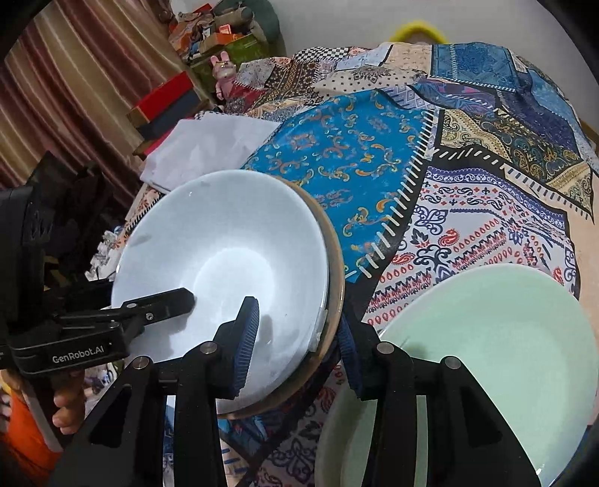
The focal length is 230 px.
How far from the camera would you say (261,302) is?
14.4 cm

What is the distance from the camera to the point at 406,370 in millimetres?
62

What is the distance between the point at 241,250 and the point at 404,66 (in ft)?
2.12

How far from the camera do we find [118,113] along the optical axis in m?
0.93

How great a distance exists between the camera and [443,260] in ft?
0.43

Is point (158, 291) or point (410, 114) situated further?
point (410, 114)

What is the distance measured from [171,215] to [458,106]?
0.37m

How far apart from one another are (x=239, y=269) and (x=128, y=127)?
4.951 feet

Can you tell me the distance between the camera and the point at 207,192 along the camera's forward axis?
0.501 ft

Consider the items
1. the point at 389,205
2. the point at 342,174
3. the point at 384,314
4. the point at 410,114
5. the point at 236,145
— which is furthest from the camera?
the point at 236,145

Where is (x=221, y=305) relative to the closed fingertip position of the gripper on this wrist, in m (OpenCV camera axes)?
(-0.050, 0.002, 0.022)

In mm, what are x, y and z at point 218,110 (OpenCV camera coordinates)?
(-287, -535, 744)

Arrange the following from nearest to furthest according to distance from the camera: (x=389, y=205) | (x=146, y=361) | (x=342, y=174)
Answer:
(x=146, y=361)
(x=389, y=205)
(x=342, y=174)

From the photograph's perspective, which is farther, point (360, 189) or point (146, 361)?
point (360, 189)

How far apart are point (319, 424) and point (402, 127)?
29.0cm

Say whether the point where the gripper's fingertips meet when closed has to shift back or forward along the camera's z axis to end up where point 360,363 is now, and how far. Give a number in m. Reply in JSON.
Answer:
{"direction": "back", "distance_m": 0.057}

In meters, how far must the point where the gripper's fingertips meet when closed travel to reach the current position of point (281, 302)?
0.01

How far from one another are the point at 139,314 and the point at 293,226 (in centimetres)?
10.9

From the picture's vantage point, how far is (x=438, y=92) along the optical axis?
0.24 meters

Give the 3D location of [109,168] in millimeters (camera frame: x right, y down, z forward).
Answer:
(-1174, -518, 1072)

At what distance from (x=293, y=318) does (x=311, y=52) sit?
0.97m

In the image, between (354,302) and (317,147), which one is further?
(317,147)

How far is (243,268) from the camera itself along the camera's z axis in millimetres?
158

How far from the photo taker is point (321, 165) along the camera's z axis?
0.21 metres

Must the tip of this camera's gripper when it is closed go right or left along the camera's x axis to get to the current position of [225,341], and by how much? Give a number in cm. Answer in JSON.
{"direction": "left", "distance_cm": 2.7}

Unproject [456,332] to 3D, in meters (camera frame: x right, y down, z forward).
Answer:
(0.085, 0.043, 0.092)

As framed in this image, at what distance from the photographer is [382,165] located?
19.8cm
